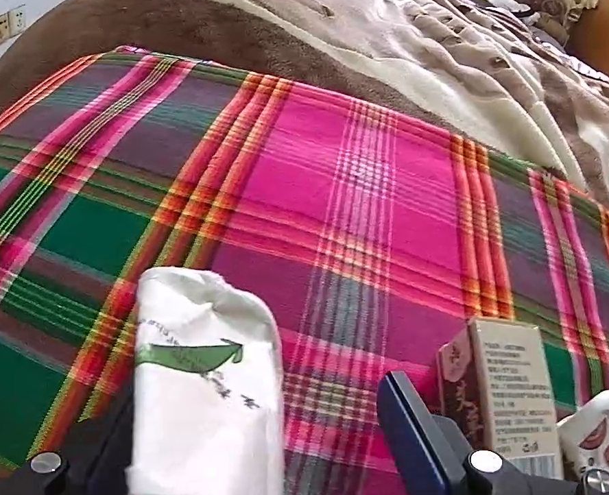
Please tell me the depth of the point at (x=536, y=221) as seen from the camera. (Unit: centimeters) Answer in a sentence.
The camera is separated from the point at (x=536, y=221) by 24.0 centimetres.
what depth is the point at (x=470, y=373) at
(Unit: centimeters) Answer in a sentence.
The point at (x=470, y=373) sits 12.4 centimetres from the camera.
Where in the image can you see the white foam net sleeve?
I can't tell, because I don't see any white foam net sleeve.
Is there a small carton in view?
Yep.
